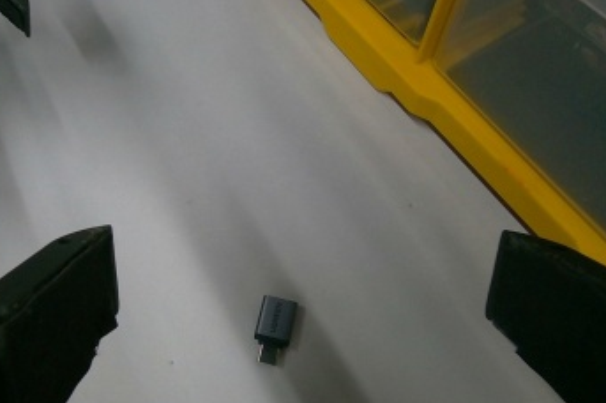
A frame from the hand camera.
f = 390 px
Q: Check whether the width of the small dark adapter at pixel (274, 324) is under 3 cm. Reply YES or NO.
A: YES
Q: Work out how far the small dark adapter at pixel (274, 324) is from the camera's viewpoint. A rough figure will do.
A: I'd say 6 in.
